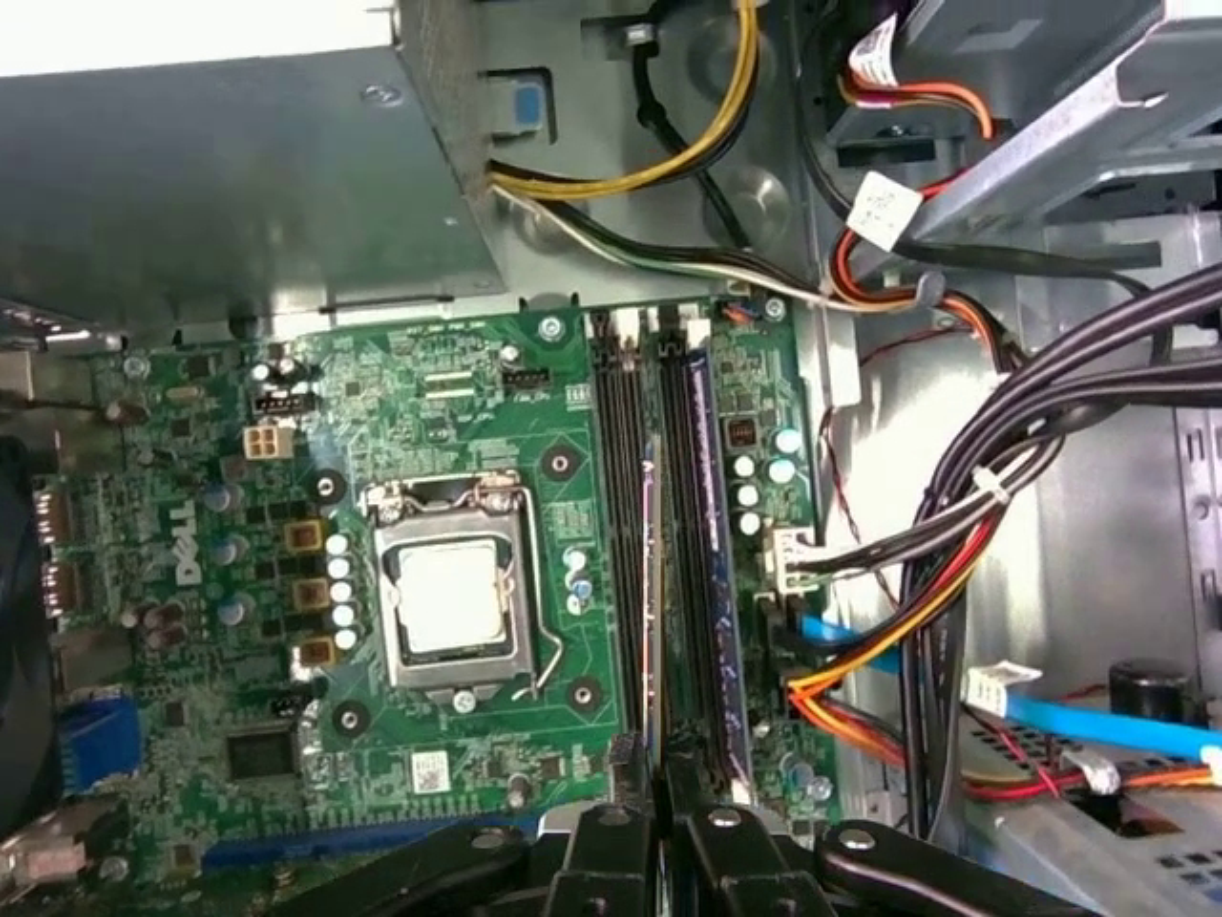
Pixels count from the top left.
<question>Say someone nudges the motherboard @ 358,597 straight away from the middle of the picture. Would it slide left or right?
1: left
2: right</question>
<answer>1</answer>
<question>Which direction, left or right, would a camera pan that heads away from the motherboard @ 358,597?
1: left
2: right</question>
<answer>2</answer>
